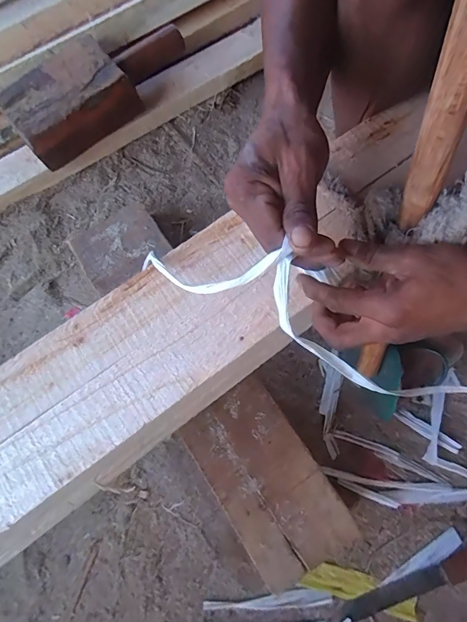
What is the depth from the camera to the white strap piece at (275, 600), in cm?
50.1
